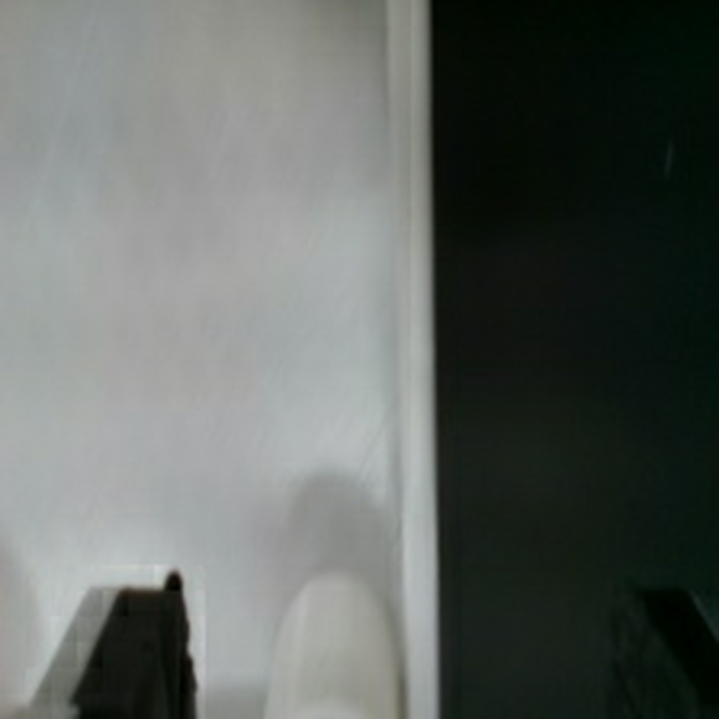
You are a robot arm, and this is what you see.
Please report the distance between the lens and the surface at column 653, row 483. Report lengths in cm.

13.7 cm

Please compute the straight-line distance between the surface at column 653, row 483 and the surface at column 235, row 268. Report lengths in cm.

11.5 cm

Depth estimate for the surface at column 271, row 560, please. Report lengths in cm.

14.4 cm

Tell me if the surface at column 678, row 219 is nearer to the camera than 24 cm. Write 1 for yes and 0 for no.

1

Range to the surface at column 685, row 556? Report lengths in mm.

142 mm

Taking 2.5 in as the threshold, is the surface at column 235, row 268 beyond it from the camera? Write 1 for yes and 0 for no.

1

